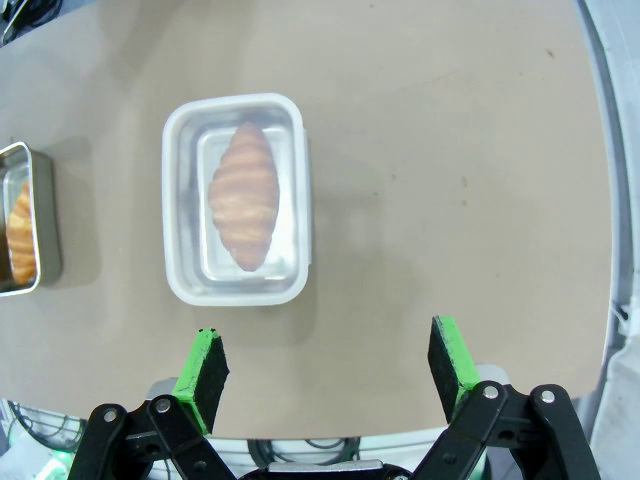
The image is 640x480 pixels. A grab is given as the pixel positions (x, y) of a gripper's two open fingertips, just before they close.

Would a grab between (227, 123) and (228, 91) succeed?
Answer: Yes

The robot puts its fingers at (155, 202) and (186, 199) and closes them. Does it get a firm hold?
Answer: Yes

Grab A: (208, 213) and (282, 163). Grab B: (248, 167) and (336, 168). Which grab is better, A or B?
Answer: A

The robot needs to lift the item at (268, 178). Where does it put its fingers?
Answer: [[205, 193], [289, 193]]

